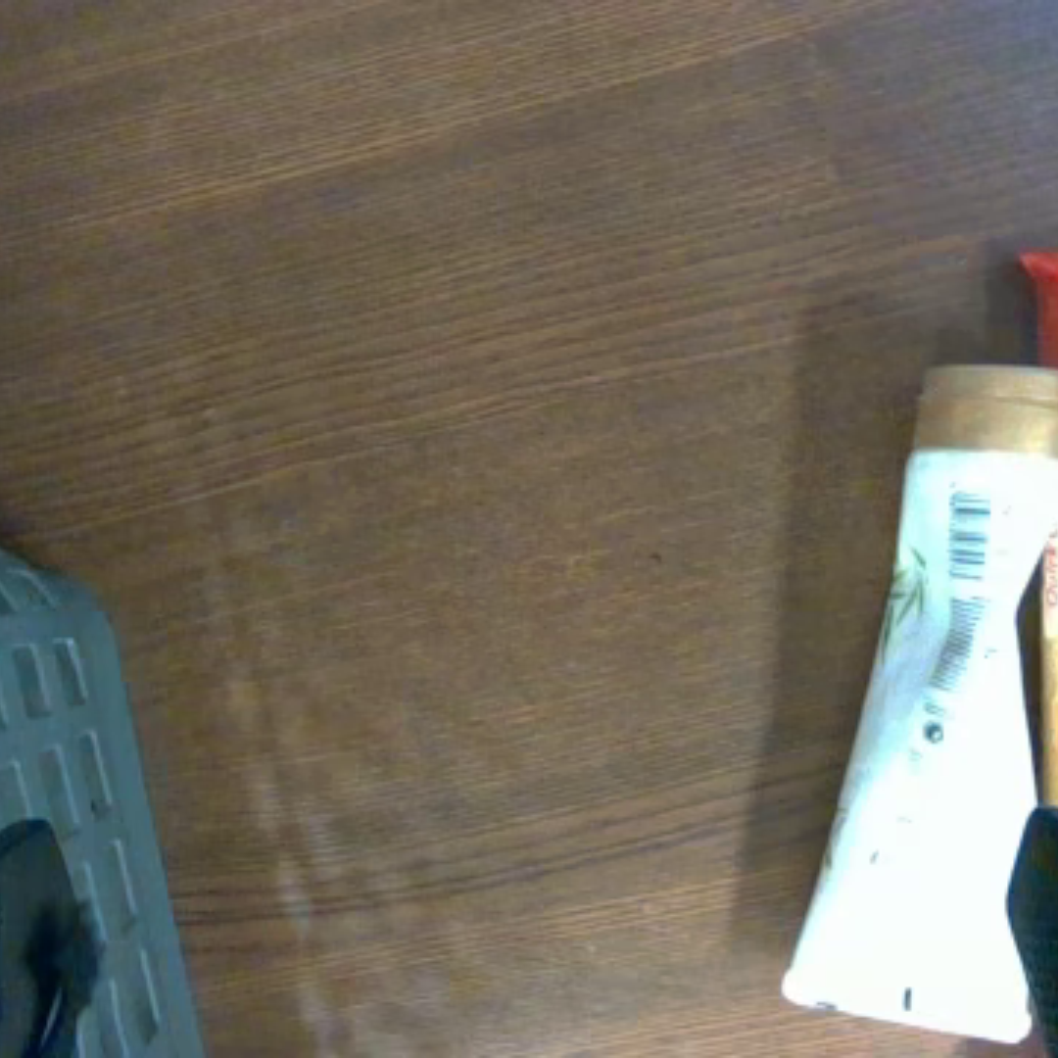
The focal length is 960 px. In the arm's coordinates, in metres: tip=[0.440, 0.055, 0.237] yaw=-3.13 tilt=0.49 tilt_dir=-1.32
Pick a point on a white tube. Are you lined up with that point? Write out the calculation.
White tube: at (906, 956)
Spot straight below the gripper: (632, 643)
Offset right in the picture ≈ 0.090 m
Offset up in the picture ≈ -0.098 m
Picture right, in the arm's axes = (cos(yaw), sin(yaw)) = (cos(-3.13), sin(-3.13)) = (-1.000, -0.012)
Picture up, in the arm's axes = (-sin(yaw), cos(yaw)) = (0.012, -1.000)
Move = offset right * picture right + offset up * picture up = 0.090 * (-1.000, -0.012) + (-0.098) * (0.012, -1.000) = (-0.091, 0.097) m
Target = tip + move = (0.440, 0.055) + (-0.091, 0.097) = (0.349, 0.152) m
Length of the move = sqrt((-0.091)^2 + 0.097^2) = 0.133 m
Lined up (within 0.02 m)? 0.133 >= 0.02, so no
